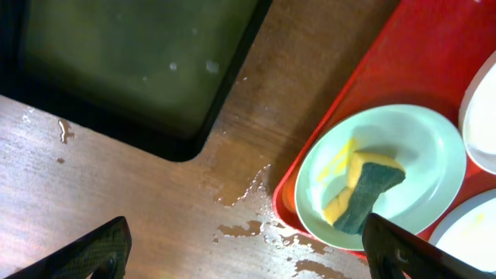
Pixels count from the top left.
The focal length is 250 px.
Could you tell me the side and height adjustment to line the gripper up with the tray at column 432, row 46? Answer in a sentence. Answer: Shift it 17.5 cm right and 4.8 cm up.
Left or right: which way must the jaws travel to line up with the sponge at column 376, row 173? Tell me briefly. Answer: Right, I think.
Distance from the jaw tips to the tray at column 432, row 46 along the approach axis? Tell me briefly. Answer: Roughly 18.1 cm ahead of the tips.
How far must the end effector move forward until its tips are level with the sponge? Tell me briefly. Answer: Approximately 14.7 cm.
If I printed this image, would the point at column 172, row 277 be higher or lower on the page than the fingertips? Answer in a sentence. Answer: In the image, the point at column 172, row 277 appears lower than the fingertips.
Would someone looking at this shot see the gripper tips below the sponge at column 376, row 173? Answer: Yes.
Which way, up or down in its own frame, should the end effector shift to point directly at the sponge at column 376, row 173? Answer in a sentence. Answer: Go down.
